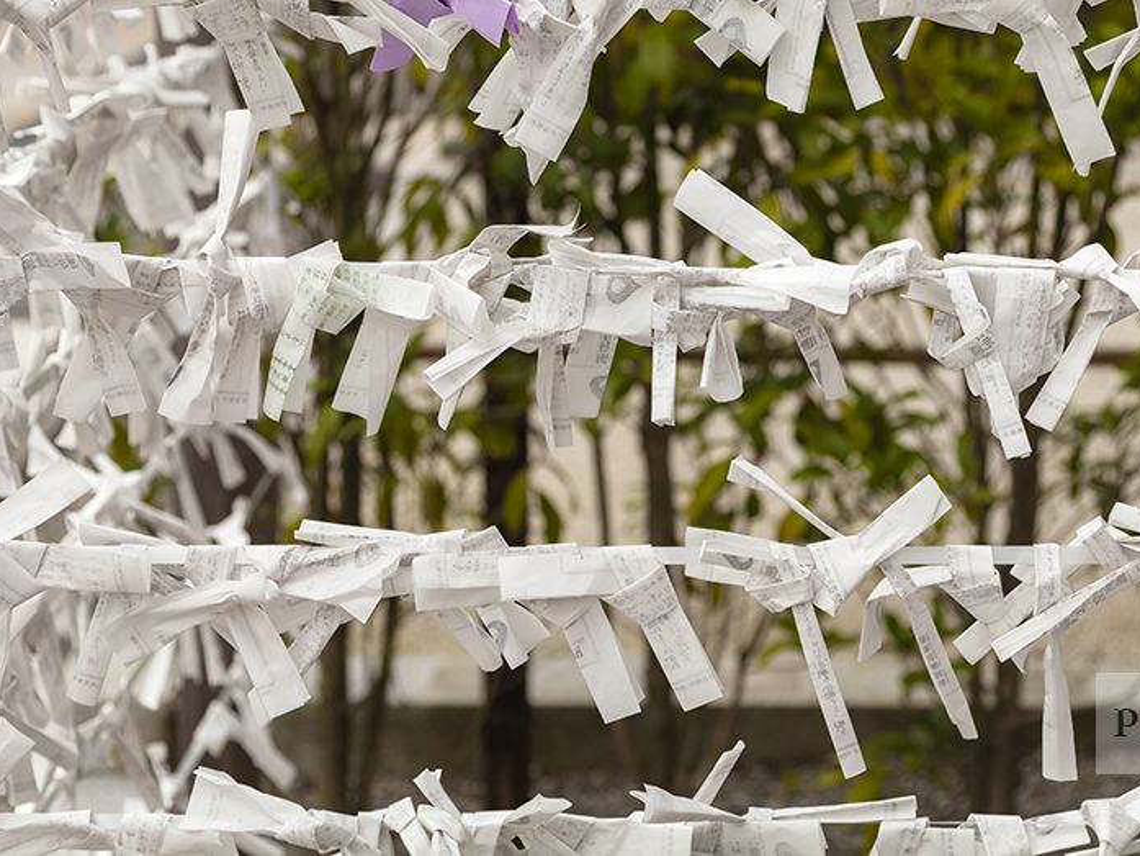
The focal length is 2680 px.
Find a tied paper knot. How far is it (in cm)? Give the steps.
Pixel: (825, 586)
Opposite edges: (735, 462), (973, 734)
Span in the image = sqrt((973 - 735)^2 + (734 - 462)^2) = 361 px
Physical span ≈ 14.4 cm
Distance = focal length * physical span / span in the image = 2680 * 14.4 / 361 = 106.9 cm
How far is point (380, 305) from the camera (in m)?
1.060
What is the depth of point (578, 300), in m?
1.061
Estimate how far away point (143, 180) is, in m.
1.473
